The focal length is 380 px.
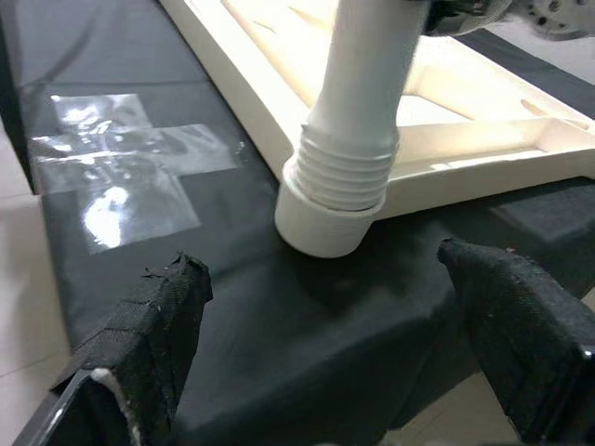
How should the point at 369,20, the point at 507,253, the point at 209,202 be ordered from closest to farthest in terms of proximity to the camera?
1. the point at 507,253
2. the point at 369,20
3. the point at 209,202

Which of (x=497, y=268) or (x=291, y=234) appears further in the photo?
(x=291, y=234)

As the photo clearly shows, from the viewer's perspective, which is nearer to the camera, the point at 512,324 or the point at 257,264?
the point at 512,324

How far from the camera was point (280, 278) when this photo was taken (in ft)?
0.645

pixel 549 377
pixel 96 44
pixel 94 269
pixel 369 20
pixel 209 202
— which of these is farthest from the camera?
pixel 96 44

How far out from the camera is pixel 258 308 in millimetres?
181

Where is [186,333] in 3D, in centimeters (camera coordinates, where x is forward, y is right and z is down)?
(8.5, -2.5, 2.5)

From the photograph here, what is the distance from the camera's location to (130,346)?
0.206ft

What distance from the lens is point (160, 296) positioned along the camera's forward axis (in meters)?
0.075

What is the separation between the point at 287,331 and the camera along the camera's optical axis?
0.176 meters

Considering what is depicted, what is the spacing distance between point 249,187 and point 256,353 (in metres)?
0.112

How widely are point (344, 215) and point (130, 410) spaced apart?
0.439 ft

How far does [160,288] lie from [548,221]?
310mm

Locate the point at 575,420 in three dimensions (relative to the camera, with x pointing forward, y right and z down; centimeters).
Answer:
(6.2, 4.6, 3.3)

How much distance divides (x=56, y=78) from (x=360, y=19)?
0.267m

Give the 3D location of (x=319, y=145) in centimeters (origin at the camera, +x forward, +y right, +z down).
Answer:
(17.1, 1.0, -3.4)

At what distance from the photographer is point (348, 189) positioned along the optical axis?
17.5 cm

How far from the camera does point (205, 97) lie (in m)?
0.310

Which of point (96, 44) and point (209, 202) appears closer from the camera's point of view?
point (209, 202)

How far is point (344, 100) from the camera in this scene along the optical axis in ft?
0.524

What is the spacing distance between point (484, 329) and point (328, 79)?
0.119 metres

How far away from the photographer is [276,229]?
22.0cm

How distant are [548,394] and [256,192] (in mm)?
195
